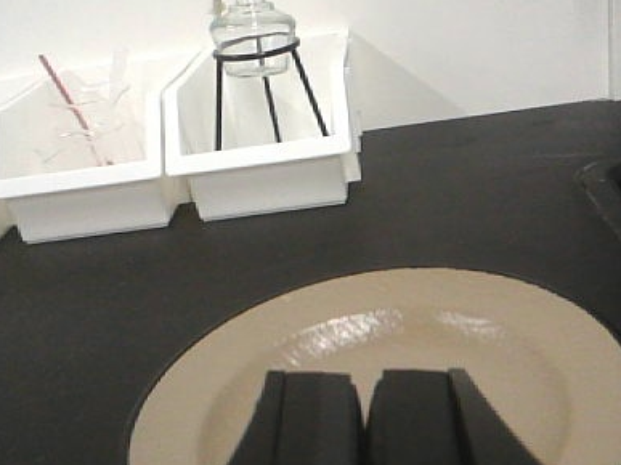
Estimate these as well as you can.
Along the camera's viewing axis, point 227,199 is 68.8 cm out.
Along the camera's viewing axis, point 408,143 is 80.7 cm out.
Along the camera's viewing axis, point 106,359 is 51.6 cm out.
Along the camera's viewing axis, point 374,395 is 11.0 cm out.
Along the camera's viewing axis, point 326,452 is 9.5 cm out.
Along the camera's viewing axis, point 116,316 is 56.7 cm out.
